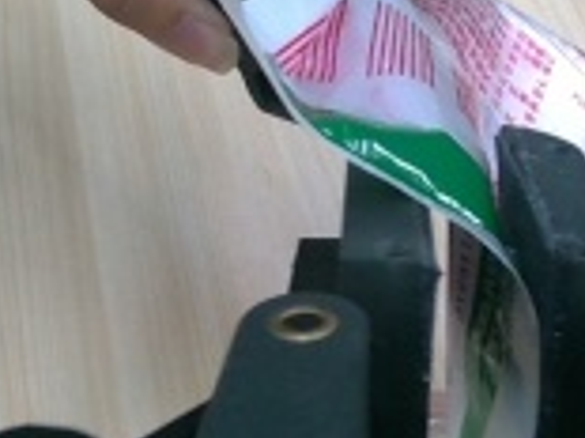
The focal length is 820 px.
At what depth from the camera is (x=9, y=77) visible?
334 mm

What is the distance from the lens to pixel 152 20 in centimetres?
18.9

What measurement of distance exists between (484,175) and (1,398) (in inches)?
8.66

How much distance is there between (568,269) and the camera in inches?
2.89

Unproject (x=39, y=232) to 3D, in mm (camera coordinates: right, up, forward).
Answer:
(-89, -4, 306)

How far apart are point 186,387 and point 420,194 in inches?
8.63

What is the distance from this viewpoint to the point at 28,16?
0.35m

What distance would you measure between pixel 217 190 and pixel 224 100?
0.05 meters

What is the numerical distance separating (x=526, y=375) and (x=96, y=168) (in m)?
0.27

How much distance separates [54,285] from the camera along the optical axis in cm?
29.8

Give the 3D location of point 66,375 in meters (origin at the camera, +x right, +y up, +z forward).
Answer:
(-0.073, -0.050, 0.284)

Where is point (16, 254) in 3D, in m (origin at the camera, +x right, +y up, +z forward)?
(-0.094, -0.012, 0.300)

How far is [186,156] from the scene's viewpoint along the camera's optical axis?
339 millimetres

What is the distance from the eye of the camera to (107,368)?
28.9cm

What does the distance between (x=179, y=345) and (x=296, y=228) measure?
69 millimetres

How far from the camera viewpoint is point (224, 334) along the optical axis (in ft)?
1.01

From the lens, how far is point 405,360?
79 millimetres
